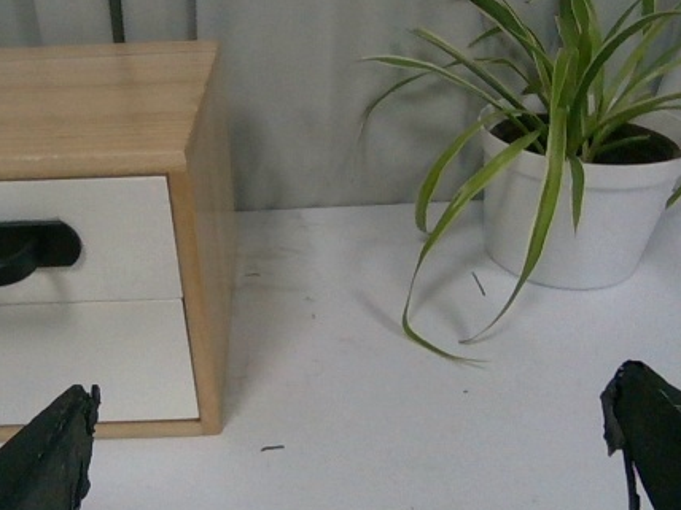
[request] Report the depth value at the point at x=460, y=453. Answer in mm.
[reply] 424mm
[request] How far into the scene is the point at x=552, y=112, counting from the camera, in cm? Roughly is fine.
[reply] 49cm
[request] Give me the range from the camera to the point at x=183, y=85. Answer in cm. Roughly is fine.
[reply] 41cm
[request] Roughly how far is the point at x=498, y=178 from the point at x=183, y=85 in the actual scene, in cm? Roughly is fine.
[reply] 29cm
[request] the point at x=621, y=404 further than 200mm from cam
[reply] no
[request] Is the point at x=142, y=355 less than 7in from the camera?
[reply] no
